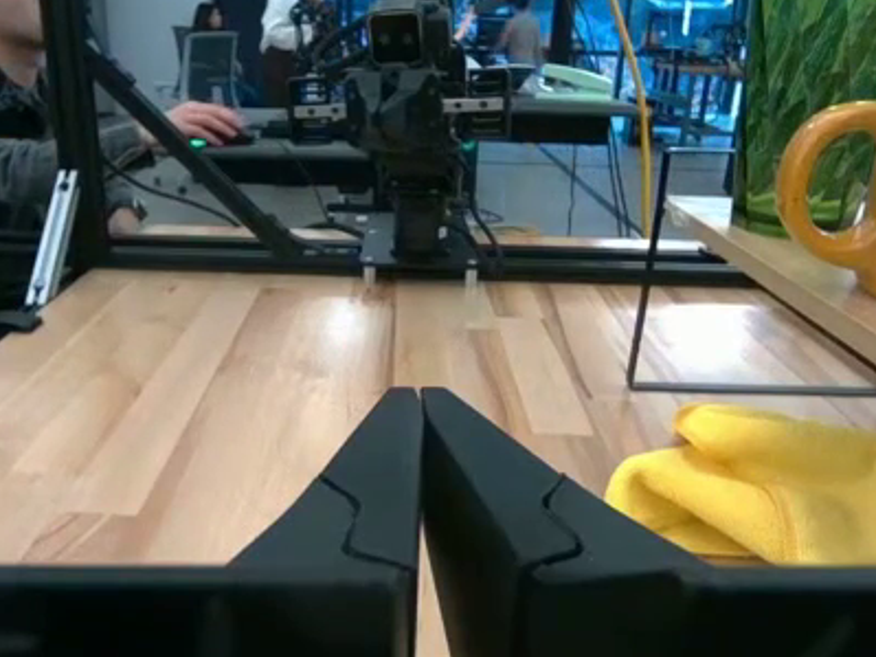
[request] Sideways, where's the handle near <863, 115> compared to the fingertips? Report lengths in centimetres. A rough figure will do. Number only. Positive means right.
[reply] 19
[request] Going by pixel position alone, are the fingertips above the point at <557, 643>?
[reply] yes
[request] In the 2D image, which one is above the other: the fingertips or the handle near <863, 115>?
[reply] the handle near <863, 115>
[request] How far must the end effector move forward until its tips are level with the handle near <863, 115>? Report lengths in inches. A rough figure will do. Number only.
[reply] 8
